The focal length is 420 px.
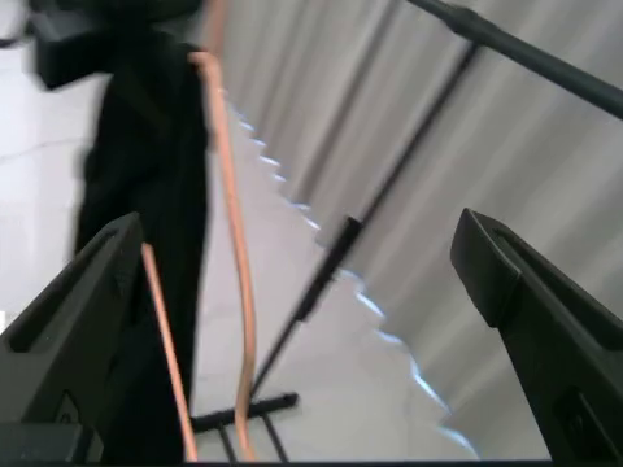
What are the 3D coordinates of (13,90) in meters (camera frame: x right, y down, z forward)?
(-1.495, -0.723, 1.929)

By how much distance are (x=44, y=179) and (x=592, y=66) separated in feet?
5.899

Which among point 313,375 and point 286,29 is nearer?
point 313,375

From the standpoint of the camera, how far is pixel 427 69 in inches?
57.99

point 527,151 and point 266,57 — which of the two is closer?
point 527,151

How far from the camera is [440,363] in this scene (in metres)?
1.429

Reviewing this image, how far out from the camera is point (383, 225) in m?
1.668

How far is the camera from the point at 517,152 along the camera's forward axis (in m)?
1.205

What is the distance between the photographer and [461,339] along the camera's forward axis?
135.9 cm

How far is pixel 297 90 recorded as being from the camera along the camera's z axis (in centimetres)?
213.0

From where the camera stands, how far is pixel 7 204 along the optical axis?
1.392m

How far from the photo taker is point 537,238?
116.8 centimetres

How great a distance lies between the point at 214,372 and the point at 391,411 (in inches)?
23.91

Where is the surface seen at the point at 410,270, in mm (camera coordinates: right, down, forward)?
(349, 132, 1547)

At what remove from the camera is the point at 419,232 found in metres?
1.517

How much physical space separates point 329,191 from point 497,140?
828 millimetres

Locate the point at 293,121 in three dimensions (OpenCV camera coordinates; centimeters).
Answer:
(-9.8, -58.0, 216.1)

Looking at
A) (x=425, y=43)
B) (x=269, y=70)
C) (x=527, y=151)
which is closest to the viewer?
(x=527, y=151)

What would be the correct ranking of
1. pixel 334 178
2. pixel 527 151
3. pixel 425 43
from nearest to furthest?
pixel 527 151 < pixel 425 43 < pixel 334 178

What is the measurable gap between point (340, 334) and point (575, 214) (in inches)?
33.79

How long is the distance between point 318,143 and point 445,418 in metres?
1.227

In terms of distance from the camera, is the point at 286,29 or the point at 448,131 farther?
the point at 286,29

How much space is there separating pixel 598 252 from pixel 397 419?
2.572 ft
